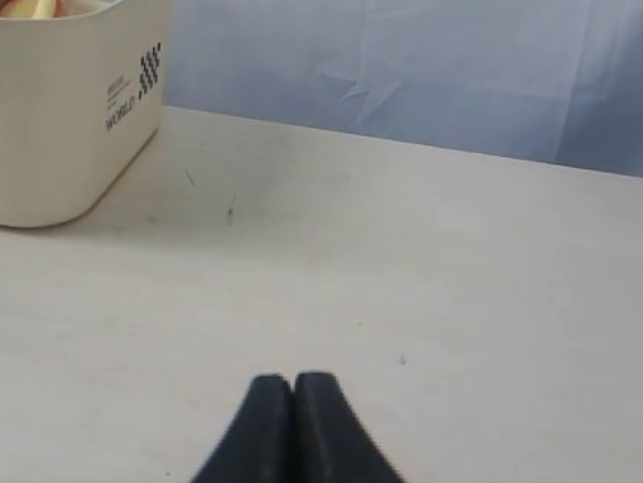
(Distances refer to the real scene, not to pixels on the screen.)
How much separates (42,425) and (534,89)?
0.581 metres

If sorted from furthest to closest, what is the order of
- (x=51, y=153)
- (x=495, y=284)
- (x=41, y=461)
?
(x=495, y=284) > (x=51, y=153) > (x=41, y=461)

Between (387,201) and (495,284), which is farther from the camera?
(387,201)

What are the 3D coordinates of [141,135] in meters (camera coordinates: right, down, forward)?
(-0.141, -0.083, 0.573)

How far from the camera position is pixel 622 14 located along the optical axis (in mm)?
697

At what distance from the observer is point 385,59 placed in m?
0.760

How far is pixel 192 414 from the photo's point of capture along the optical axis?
361 mm

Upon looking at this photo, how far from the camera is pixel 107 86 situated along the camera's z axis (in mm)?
463

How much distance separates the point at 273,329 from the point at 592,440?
177 millimetres

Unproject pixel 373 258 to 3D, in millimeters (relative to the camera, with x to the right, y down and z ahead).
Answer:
(35, 12, 501)

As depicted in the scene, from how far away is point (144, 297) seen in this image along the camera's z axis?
43.1cm

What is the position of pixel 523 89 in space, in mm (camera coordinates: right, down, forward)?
(202, -153, 749)

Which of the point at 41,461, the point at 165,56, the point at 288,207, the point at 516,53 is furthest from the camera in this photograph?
the point at 516,53

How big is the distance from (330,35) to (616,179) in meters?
0.309

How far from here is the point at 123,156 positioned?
536 millimetres

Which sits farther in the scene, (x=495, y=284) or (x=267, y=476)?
(x=495, y=284)

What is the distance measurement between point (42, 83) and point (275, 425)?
368 millimetres

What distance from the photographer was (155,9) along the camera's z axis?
0.525 m

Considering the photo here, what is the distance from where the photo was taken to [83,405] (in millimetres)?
355

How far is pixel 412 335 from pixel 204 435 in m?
0.144

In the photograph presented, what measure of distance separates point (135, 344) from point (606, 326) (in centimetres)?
28.7

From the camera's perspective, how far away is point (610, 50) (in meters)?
0.715

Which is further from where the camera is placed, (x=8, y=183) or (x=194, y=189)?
(x=194, y=189)
